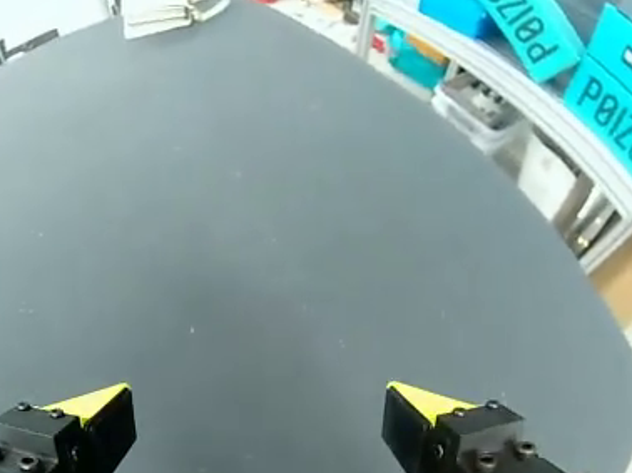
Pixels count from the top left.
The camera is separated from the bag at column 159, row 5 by 52.3 cm.
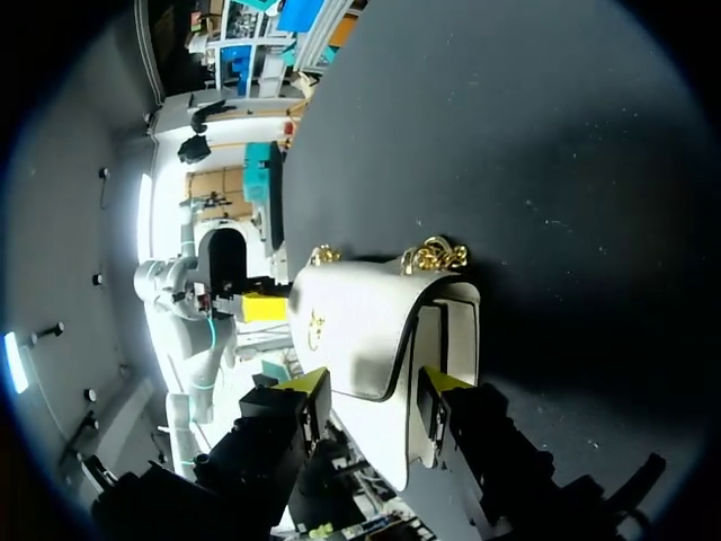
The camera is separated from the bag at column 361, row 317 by 11.6 cm.
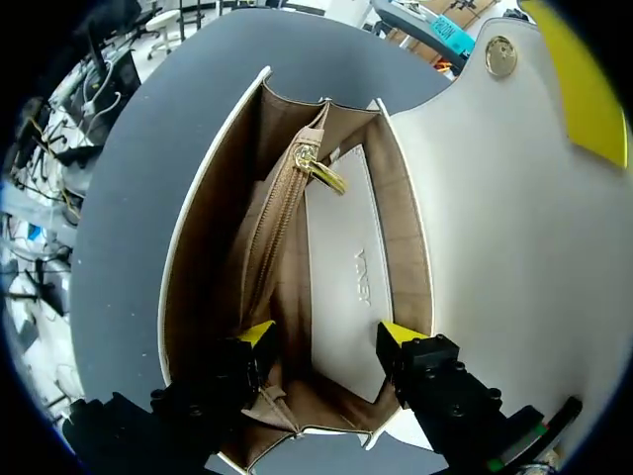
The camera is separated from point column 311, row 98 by 21.8 cm.
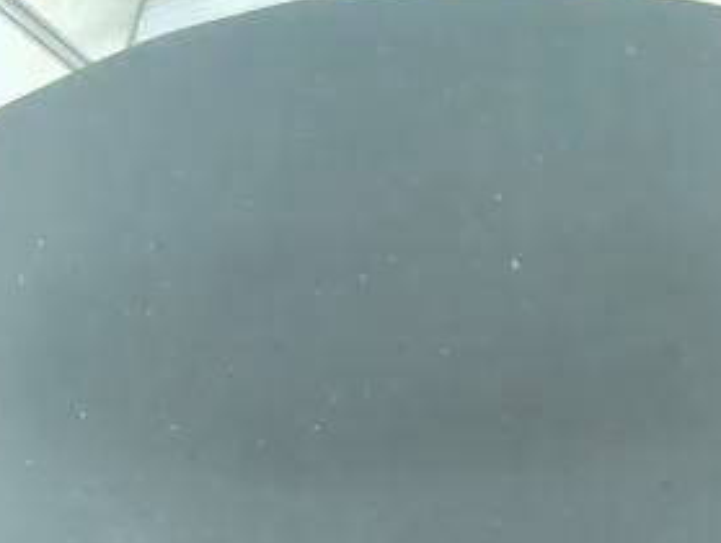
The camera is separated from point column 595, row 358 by 30.3 cm.
